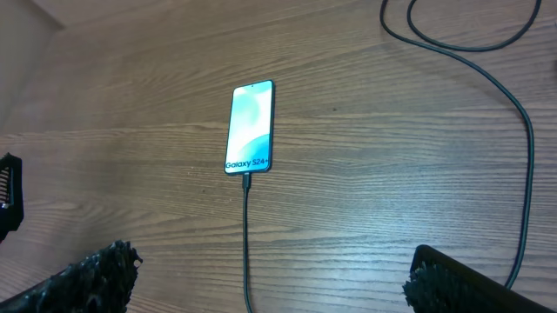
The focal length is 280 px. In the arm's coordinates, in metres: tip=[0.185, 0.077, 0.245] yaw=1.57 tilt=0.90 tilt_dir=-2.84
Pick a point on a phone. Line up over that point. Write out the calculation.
Phone: at (252, 112)
Going straight down, the gripper lands at: (356, 273)
Gap right in the image ≈ -0.136 m
Gap up in the image ≈ 0.238 m
Image right, in the arm's axes = (cos(yaw), sin(yaw)) = (cos(1.57), sin(1.57)) = (0.001, 1.000)
Image up, in the arm's axes = (-sin(yaw), cos(yaw)) = (-1.000, 0.001)
Move = gap right * image right + gap up * image up = -0.136 * (0.001, 1.000) + 0.238 * (-1.000, 0.001) = (-0.238, -0.136) m
Goal = tip + move = (0.185, 0.077) + (-0.238, -0.136) = (-0.053, -0.059) m
Distance to move = sqrt((-0.238)^2 + (-0.136)^2) = 0.274 m
Lined up to begin with (within 0.02 m)? 0.274 >= 0.02, so no
